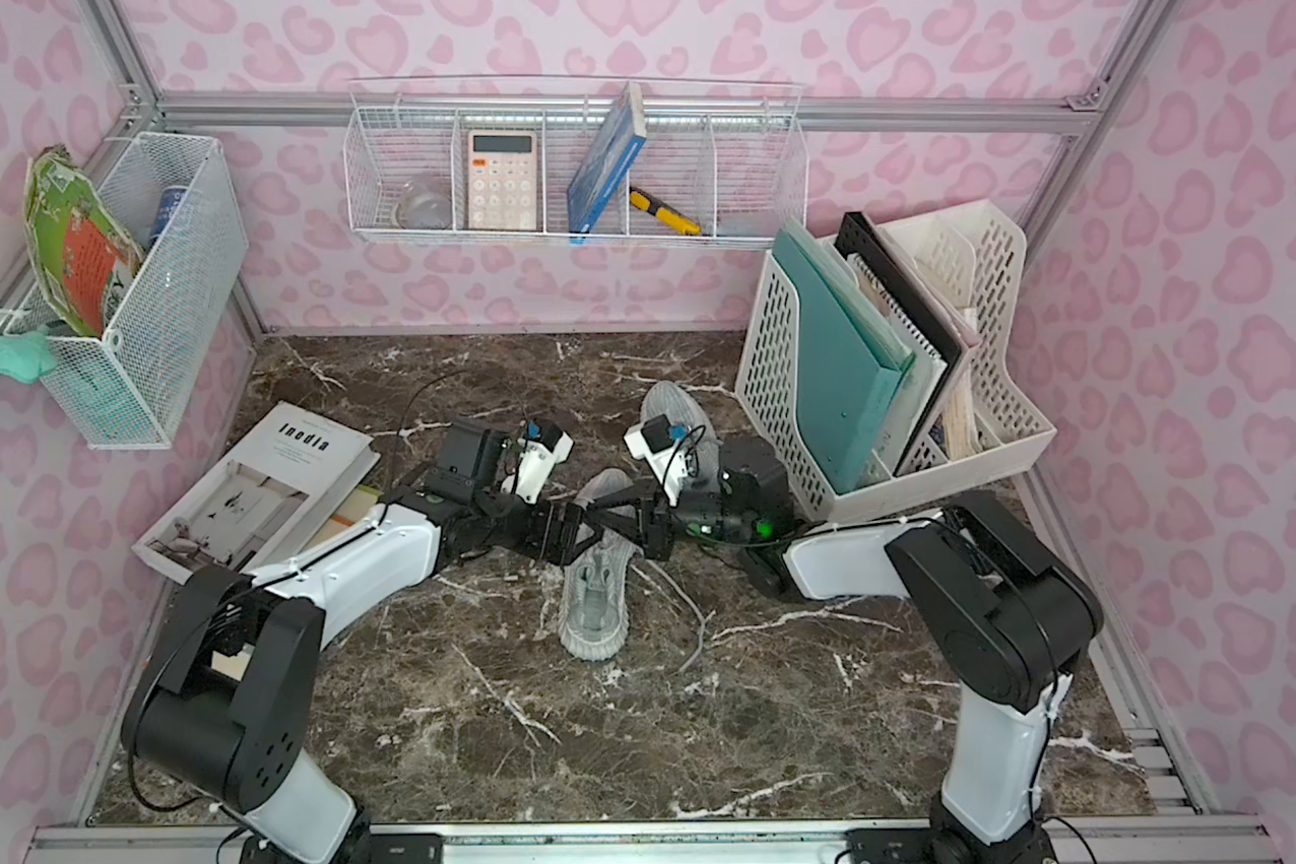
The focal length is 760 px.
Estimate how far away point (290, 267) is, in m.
1.182
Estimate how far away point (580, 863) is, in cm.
75.8
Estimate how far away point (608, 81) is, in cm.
96.0
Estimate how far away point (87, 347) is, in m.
0.703
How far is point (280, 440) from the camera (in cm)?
105.1
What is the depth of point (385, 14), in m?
0.902
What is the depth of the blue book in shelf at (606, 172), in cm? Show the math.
Actual span ≈ 19.3 cm
Edge pixels: (569, 238), (643, 106)
Span in pixels = √((643 − 569)² + (238 − 106)²) = 151 px
Distance = focal length × actual span / span in pixels = 760 × 19.3 / 151 = 97.1 cm
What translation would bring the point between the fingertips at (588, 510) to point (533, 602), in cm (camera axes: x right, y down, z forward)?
-6.7, 12.3, 6.1
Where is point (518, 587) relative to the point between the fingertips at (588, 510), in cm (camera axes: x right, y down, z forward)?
-8.7, 10.8, 7.4
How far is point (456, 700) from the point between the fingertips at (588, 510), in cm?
26.1
